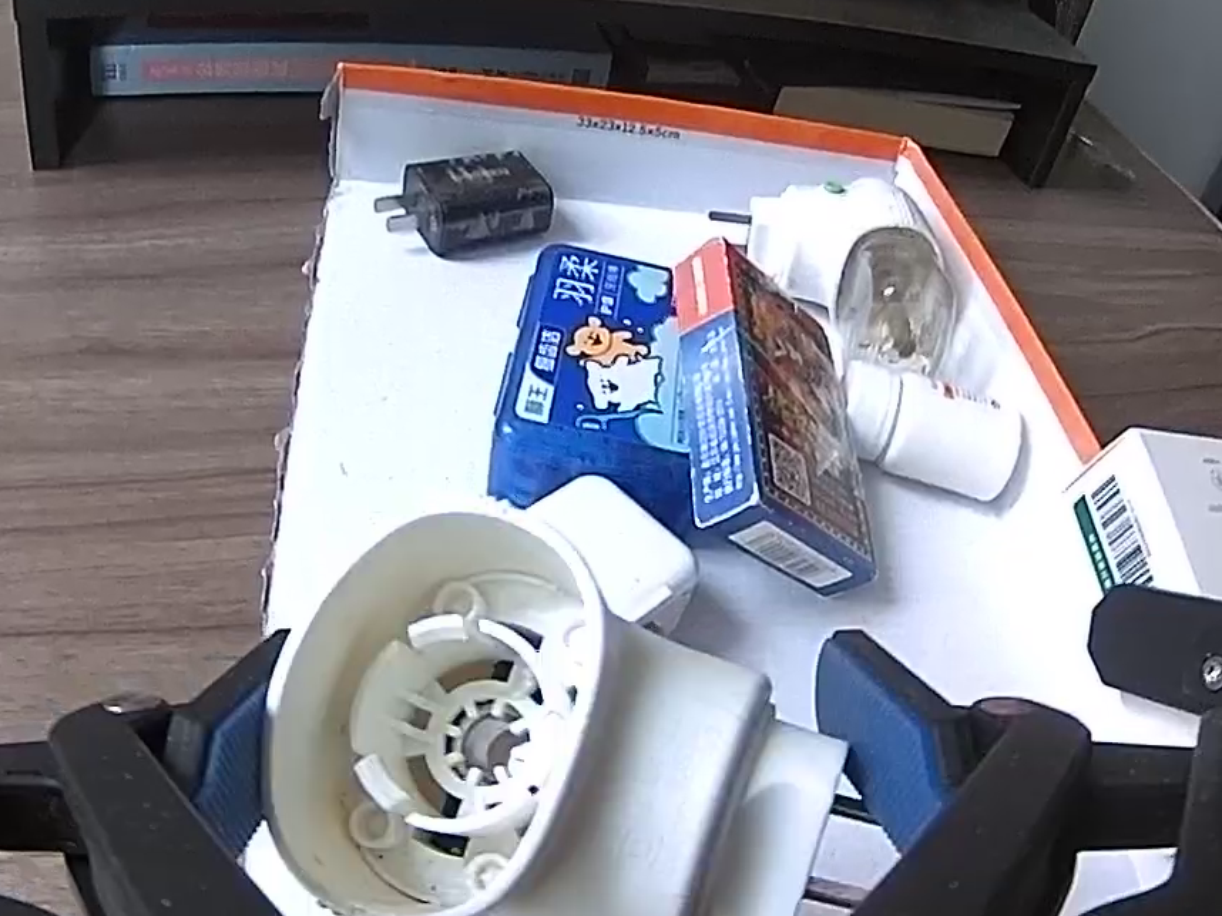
If both were identical tools, which would look smaller to this wrist camera, the black charger or the white round plastic housing?
A) the black charger
B) the white round plastic housing
A
After a 180-degree roll of the camera about its lens axis, is the white round plastic housing pictured to the left or right of the white pill bottle at x=935, y=433?
A) left
B) right
B
Trimming one side off the image so that the white pill bottle at x=935, y=433 is cut out, which side goes, the right or left?
A) left
B) right
B
Working up from the photo's lower edge, would the black riser be met sooner than the black charger?
A) yes
B) no
B
If the picture were reflected across its vertical centre line, is the blue tissue pack then to the right or left of the plug-in vaporiser?
A) right
B) left
A
Turn this photo 90° to the right: does the plug-in vaporiser end up below or above the black charger?
A) above
B) below
B
